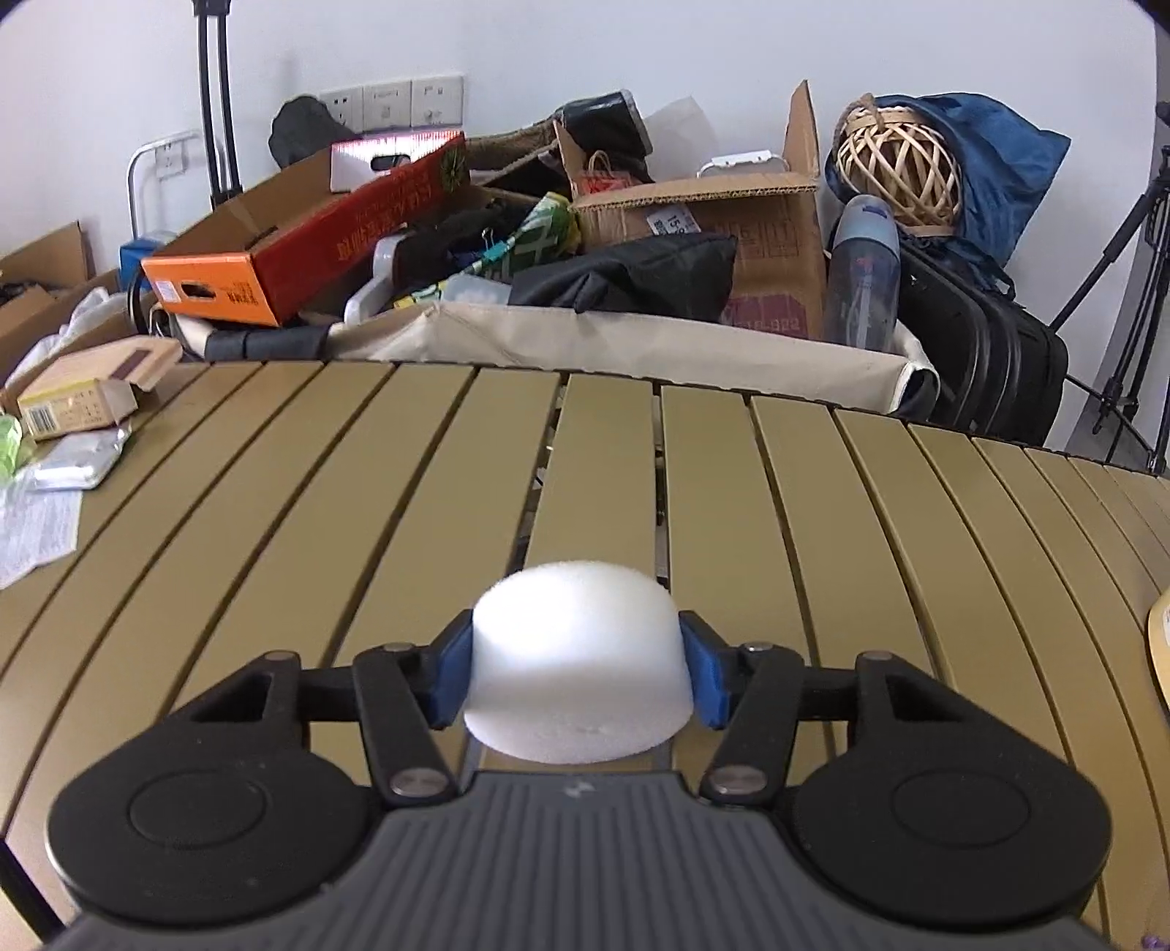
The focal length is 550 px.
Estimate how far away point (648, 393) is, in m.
0.345
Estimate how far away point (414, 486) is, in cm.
27.1
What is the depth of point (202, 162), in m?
0.735
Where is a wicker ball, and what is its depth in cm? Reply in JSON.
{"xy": [891, 156], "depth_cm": 56.4}
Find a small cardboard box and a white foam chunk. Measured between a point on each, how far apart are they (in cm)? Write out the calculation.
Small cardboard box: at (769, 209), depth ≈ 42.9 cm
White foam chunk: at (578, 668), depth ≈ 11.8 cm
Offset in the image plane ≈ 33.9 cm
Depth offset = 42.9 − 11.8 = 31.1 cm
Total distance = √(offset in the image plane² + depth offset²) = √(33.9² + 31.1²) = 46.0 cm
